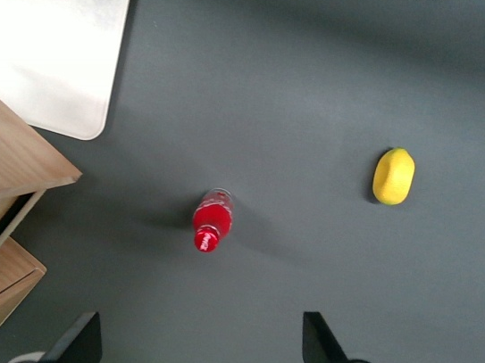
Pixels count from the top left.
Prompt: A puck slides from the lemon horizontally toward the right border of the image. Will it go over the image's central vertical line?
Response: No.

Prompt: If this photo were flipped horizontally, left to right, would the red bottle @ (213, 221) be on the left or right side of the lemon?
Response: Right.

